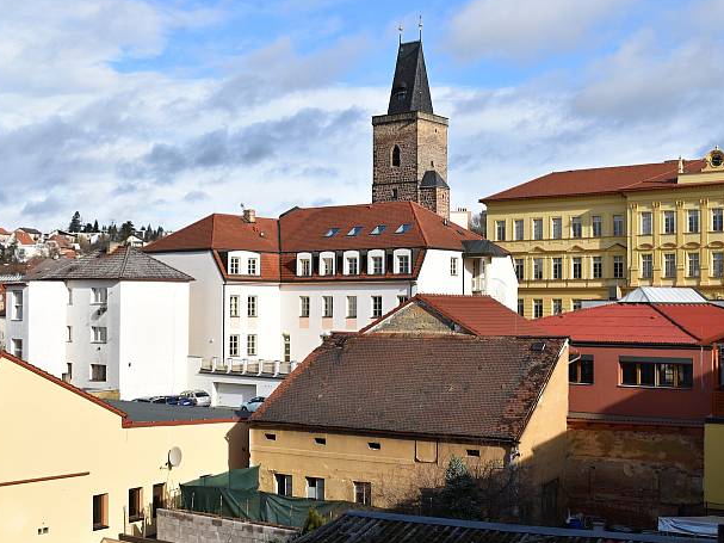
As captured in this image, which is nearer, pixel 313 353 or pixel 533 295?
pixel 313 353

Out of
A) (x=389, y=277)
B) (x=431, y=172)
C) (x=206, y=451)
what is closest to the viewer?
(x=206, y=451)

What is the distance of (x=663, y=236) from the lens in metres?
58.9

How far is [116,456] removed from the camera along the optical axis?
26.0m

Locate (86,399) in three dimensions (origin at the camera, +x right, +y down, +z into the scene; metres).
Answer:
(-6.96, 3.23, 25.30)

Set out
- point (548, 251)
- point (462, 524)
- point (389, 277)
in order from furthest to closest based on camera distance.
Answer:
point (548, 251), point (389, 277), point (462, 524)

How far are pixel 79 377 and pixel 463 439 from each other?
1122 inches

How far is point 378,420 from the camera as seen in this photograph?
26.2 m

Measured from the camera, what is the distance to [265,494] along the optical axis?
983 inches

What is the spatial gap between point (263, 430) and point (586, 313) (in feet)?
40.6

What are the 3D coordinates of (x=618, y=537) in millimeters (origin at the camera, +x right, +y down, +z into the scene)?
(3138, 3257, 11968)

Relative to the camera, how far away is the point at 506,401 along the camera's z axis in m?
25.2

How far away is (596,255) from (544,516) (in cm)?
3882

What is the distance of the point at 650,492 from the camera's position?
1050 inches

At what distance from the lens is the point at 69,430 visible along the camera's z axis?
2488cm

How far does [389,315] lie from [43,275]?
75.4ft

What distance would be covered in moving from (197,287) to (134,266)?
386 cm

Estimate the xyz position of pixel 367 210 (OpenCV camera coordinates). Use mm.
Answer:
(332, -3328, 54069)

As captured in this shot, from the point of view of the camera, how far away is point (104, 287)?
47727 millimetres

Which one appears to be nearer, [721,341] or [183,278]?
[721,341]

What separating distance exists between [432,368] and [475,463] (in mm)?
4017

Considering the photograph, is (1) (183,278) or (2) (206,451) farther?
(1) (183,278)

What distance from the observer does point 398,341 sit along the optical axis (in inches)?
1156
